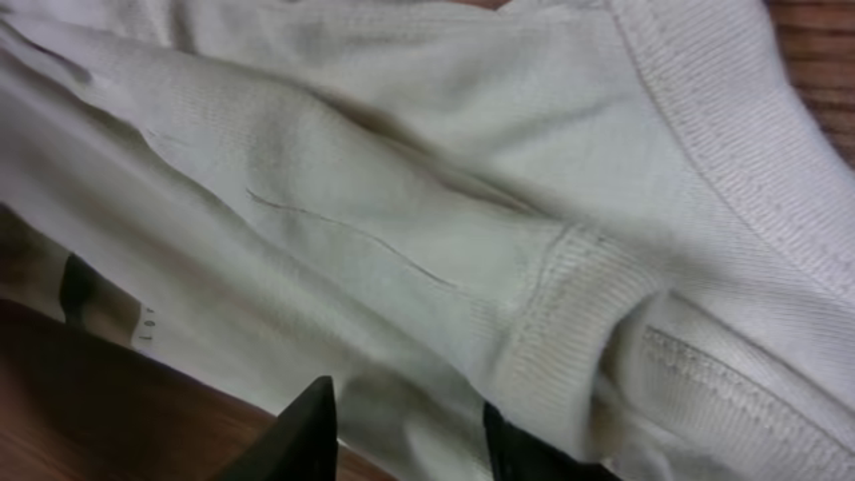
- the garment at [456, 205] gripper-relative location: right: 0.006m, up: 0.043m, forward: 0.004m
